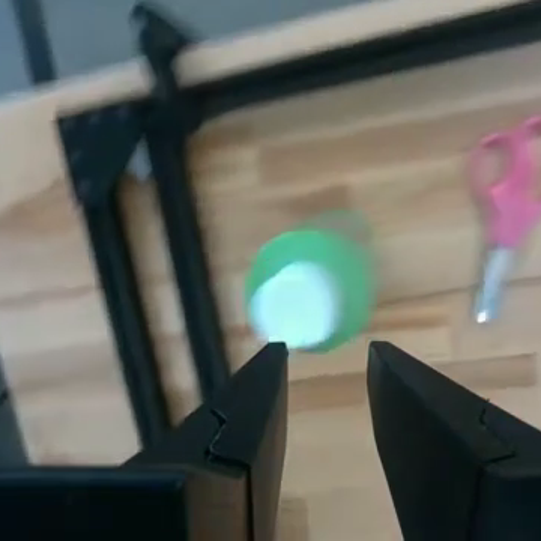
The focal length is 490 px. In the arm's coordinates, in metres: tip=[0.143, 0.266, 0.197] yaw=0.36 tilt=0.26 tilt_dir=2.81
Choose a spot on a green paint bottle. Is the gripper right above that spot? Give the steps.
Green paint bottle: at (308, 292)
Where the gripper would land: (350, 296)
Error right in the image ≈ -0.013 m
Error up in the image ≈ 0.004 m
Image right, in the arm's axes = (cos(yaw), sin(yaw)) = (cos(0.36), sin(0.36)) = (0.936, 0.352)
Image up, in the arm's axes = (-sin(yaw), cos(yaw)) = (-0.352, 0.936)
Move = error right × image right + error up × image up = -0.013 × (0.936, 0.352) + 0.004 × (-0.352, 0.936) = (-0.014, -0.001) m
New position = tip + move = (0.143, 0.266) + (-0.014, -0.001) = (0.129, 0.265) m
Length of the move = √((-0.014)² + (-0.001)²) = 0.014 m
Lined up (within 0.02 m)? 0.014 < 0.02, so yes
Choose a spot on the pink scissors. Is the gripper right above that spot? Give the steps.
Pink scissors: at (510, 190)
Where the gripper would land: (350, 296)
Error right in the image ≈ 0.084 m
Error up in the image ≈ 0.035 m
Image right, in the arm's axes = (cos(yaw), sin(yaw)) = (cos(0.36), sin(0.36)) = (0.936, 0.352)
Image up, in the arm's axes = (-sin(yaw), cos(yaw)) = (-0.352, 0.936)
Move = error right × image right + error up × image up = 0.084 × (0.936, 0.352) + 0.035 × (-0.352, 0.936) = (0.066, 0.062) m
New position = tip + move = (0.143, 0.266) + (0.066, 0.062) = (0.209, 0.328) m
Length of the move = √(0.066² + 0.062²) = 0.091 m
Lined up (within 0.02 m)? 0.091 ≥ 0.02, so no
